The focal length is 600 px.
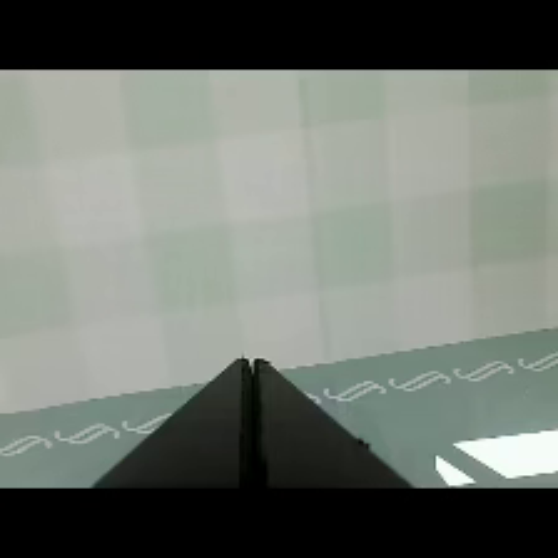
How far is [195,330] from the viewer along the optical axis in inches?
11.73

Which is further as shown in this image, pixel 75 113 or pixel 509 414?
pixel 509 414

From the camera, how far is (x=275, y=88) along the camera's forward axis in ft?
0.883

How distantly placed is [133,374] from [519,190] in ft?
0.694

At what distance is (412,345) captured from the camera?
12.21 inches

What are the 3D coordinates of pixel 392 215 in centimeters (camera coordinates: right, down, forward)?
(6.4, -3.6, 29.0)

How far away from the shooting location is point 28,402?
0.986ft

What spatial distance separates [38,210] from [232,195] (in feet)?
0.294

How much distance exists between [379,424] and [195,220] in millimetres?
147

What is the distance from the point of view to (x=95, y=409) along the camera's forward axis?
0.305 meters

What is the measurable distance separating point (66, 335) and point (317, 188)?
141 millimetres

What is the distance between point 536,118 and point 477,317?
101mm

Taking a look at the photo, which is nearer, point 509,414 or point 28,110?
point 28,110

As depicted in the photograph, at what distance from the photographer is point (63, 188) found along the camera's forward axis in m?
0.274

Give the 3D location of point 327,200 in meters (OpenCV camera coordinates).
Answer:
(0.032, -0.042, 0.285)

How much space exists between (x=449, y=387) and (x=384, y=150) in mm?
130

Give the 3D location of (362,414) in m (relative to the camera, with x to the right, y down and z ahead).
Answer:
(0.054, 0.067, 0.319)

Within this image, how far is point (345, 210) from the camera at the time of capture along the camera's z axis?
0.288 metres

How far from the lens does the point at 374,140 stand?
0.917 ft

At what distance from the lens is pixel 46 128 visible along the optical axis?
0.266 meters
